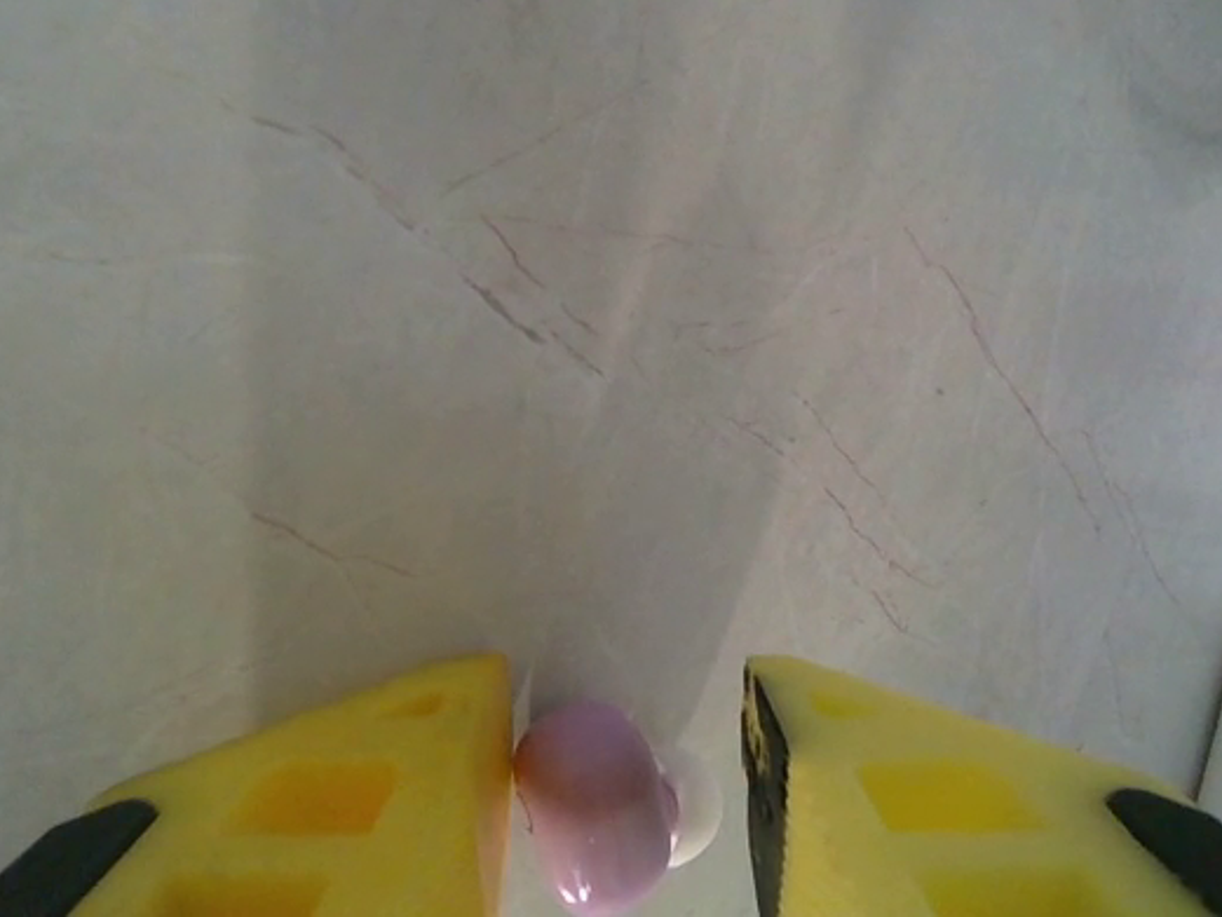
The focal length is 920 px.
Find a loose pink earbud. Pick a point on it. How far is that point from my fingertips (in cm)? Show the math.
Where the fingertips would meet: pixel (627, 704), depth: about 9.3 cm
Loose pink earbud: pixel (592, 803), depth: about 9.0 cm
Forward = object depth - fingertip depth = 9.0 - 9.3 = -0.3 cm
Right of the fingertips: about -0.4 cm
Down from the fingertips: about 0.9 cm
Distance = sqrt(forward^2 + right^2 + down^2) = sqrt((-0.3)^2 + (-0.4)^2 + 0.9^2) = 1.0 cm
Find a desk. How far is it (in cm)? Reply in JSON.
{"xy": [578, 144], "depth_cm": 8.7}
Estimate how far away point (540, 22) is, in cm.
8.3
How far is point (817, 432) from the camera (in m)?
0.11
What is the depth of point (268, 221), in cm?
7.4
